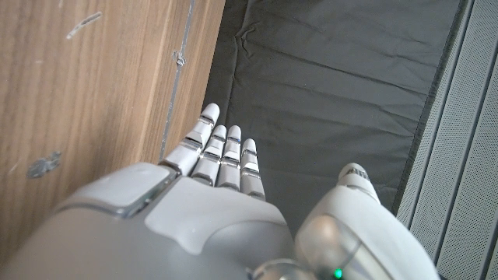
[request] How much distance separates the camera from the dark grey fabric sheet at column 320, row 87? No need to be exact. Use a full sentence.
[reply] Along the camera's viewing axis, the dark grey fabric sheet at column 320, row 87 is 633 mm out.
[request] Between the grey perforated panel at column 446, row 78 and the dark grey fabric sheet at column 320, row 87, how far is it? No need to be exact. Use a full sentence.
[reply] The dark grey fabric sheet at column 320, row 87 and the grey perforated panel at column 446, row 78 sit about 519 mm from each other.
